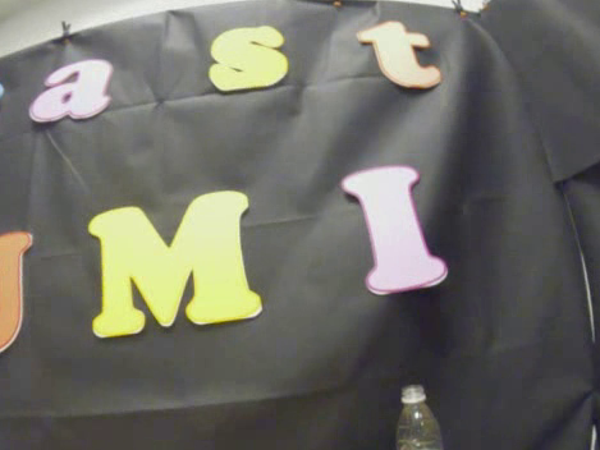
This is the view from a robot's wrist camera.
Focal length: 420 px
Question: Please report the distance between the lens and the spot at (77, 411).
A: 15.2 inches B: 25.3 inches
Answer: B

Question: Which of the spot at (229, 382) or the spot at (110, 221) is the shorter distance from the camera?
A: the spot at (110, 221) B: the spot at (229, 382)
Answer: B

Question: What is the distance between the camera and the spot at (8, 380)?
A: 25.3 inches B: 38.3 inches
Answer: A

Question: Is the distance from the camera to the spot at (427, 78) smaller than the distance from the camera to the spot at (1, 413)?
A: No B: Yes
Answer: A

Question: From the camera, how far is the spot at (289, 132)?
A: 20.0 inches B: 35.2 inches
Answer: B

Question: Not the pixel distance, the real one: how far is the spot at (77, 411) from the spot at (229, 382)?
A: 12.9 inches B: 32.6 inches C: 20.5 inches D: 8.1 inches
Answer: A

